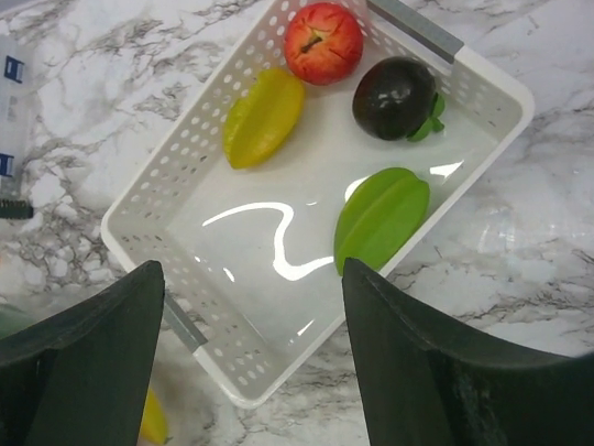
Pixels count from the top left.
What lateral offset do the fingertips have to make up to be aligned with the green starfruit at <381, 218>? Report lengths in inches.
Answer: 3.6 inches to the right
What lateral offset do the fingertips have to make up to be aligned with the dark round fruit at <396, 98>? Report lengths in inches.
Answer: 4.0 inches to the right
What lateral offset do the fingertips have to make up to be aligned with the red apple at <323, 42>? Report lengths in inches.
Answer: 2.0 inches to the right
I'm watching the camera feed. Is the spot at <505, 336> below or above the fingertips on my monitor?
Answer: below
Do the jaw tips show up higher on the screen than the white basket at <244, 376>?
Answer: yes
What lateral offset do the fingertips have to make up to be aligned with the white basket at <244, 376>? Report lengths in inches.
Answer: 0.5 inches to the left
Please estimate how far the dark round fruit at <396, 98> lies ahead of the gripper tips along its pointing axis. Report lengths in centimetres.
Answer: approximately 18.7 centimetres
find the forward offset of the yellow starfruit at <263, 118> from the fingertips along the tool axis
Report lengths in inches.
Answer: approximately 8.9 inches
